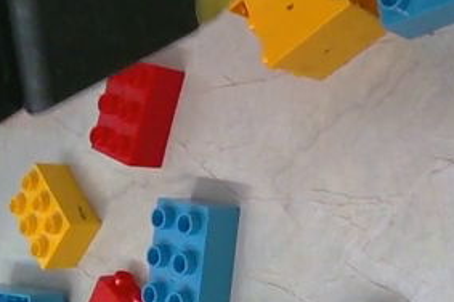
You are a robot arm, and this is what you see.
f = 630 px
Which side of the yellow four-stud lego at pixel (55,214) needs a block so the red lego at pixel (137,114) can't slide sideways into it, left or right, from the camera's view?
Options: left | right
right
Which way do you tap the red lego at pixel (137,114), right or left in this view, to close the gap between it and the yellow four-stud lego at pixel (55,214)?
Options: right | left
left
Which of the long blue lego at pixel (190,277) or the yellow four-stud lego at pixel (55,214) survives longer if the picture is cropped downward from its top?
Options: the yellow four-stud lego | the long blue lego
the long blue lego
